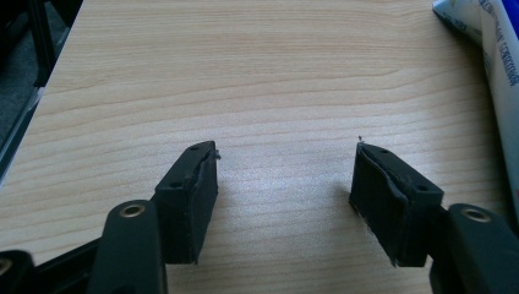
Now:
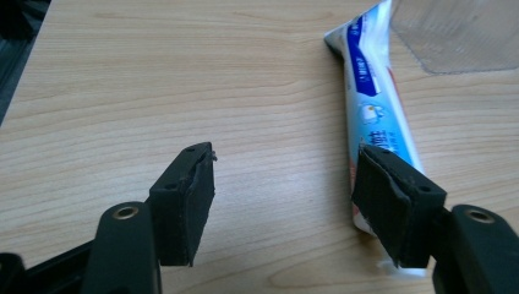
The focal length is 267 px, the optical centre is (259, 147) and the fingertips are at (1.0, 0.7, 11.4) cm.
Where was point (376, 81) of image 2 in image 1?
out of view
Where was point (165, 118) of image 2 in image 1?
[225, 118]
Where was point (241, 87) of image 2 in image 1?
[325, 77]
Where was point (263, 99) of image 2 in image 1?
[356, 95]
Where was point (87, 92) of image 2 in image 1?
[129, 82]
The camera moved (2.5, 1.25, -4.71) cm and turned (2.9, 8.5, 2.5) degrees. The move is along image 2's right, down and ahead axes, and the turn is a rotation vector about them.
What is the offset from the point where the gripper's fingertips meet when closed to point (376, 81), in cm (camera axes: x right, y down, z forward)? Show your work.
Match in image 1: out of view, so can't triangulate
Depth ≈ 15.6 cm
Right of the camera = (x − centre x) × depth / focal length = (376 − 259) × 15.6 / 267 = 6.8 cm
Down from the camera = (y − centre y) × depth / focal length = (81 − 147) × 15.6 / 267 = -3.9 cm
From the fingertips = (right, down, depth) − fingertips = (6.8, -3.9, 15.6) − (1.0, 0.7, 11.4) = (5.8, -4.6, 4.2) cm
Would the fingertips close on that exact spot? no
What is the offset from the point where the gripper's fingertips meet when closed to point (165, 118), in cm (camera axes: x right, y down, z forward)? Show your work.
Match in image 1: (225, 118)
Lens distortion: small
Corrected for the turn = (225, 118) rotated by (-2.9, -8.5, -2.5) degrees = (183, 133)
Disparity in x = 183 − 165 = 18 px
Pixels from centre = 183 − 259 = -76 px
Depth = (focal length × move right − pixels from centre × move ahead) / disparity = (267 × 2.5 − (-76) × (-4.71)) / 18 = (667.5 − 357.96) / 18 = 309.54 / 18 = 17.2 cm
Right of the camera = (x − centre x) × depth / focal length = (165 − 259) × 17.2 / 267 = -6.1 cm
Down from the camera = (y − centre y) × depth / focal length = (118 − 147) × 17.2 / 267 = -1.9 cm
From the fingertips = (right, down, depth) − fingertips = (-6.1, -1.9, 17.2) − (1.0, 0.7, 11.4) = (-7.1, -2.6, 5.8) cm
Would the fingertips close on that exact spot? no
